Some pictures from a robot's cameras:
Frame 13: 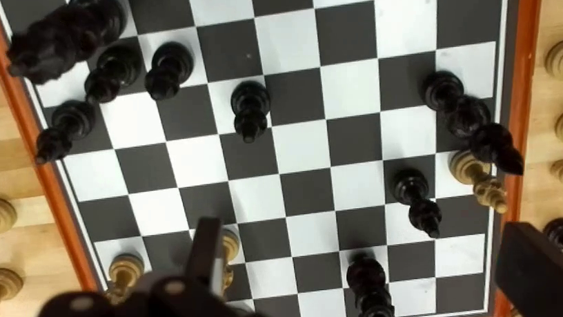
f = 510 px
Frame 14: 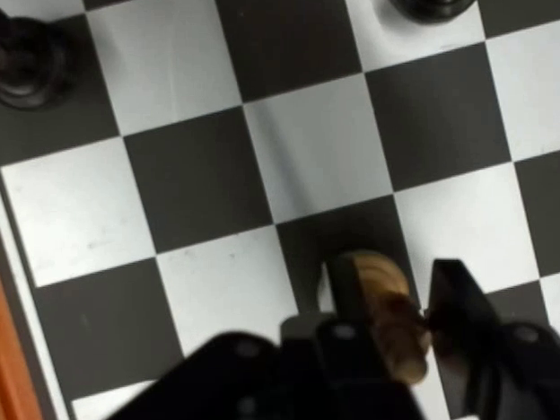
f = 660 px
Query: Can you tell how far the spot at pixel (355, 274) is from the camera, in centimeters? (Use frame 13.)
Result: 40.4 centimetres
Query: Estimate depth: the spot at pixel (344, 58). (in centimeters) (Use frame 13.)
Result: 35.2 centimetres
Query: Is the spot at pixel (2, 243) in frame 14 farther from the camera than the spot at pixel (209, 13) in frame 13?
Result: No
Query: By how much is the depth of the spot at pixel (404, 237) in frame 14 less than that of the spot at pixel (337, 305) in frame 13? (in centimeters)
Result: 23.1 centimetres
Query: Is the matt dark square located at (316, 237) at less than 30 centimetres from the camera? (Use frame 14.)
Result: Yes
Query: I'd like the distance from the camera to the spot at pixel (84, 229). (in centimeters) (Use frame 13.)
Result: 40.6 centimetres
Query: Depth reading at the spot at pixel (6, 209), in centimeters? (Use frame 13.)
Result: 40.7 centimetres
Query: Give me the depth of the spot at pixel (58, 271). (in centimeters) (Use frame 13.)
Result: 44.6 centimetres
